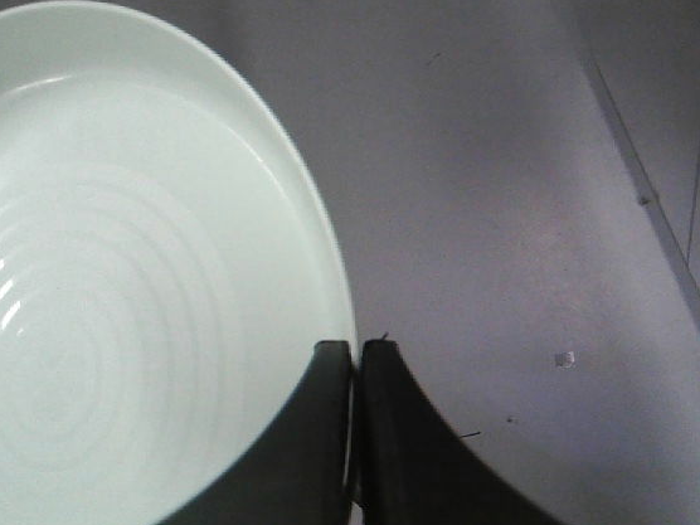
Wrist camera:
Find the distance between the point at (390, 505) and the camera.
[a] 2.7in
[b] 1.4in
a
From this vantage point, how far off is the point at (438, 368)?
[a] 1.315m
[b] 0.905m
a
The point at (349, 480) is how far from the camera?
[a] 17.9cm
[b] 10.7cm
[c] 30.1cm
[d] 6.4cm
b
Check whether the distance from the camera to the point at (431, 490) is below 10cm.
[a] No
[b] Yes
b
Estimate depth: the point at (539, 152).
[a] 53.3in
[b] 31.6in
a
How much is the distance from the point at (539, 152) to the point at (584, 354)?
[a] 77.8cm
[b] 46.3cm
b
